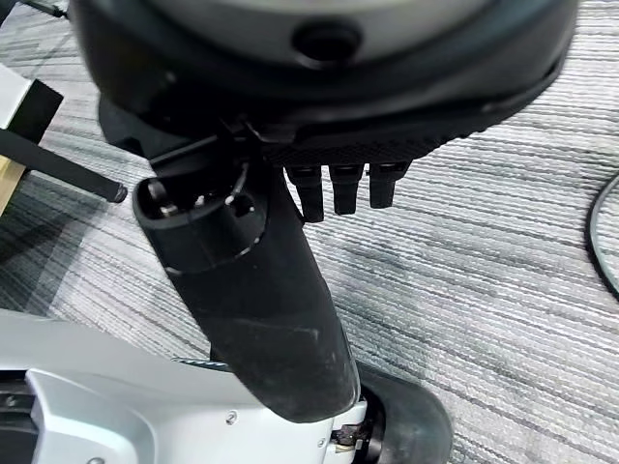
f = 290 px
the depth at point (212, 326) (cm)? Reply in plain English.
The camera is separated from point (212, 326) by 7.2 cm.
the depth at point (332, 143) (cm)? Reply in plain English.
The camera is separated from point (332, 143) by 6.0 cm.
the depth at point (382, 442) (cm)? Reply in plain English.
The camera is separated from point (382, 442) by 16.9 cm.
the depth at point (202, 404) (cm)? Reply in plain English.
The camera is separated from point (202, 404) by 11.9 cm.
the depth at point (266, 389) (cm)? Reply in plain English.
The camera is separated from point (266, 389) by 8.9 cm.
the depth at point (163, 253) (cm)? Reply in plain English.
The camera is separated from point (163, 253) by 6.0 cm.
